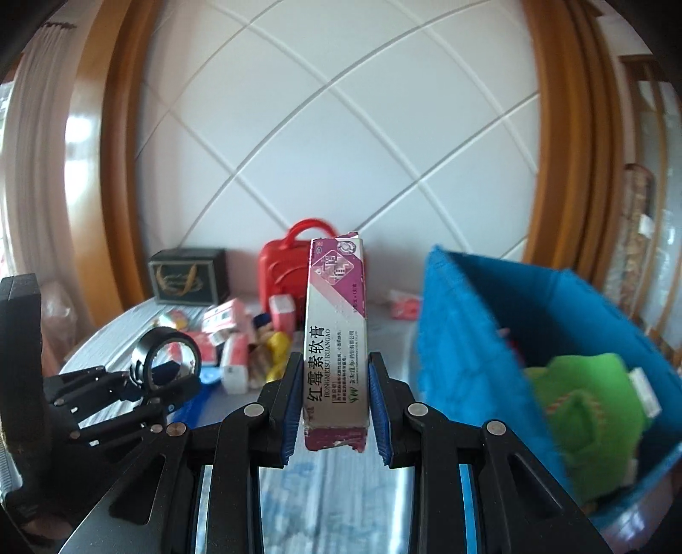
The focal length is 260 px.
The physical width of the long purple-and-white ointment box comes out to 0.027 m.
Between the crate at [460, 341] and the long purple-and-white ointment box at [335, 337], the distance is 0.229 m.
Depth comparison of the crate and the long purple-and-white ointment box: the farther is the crate.
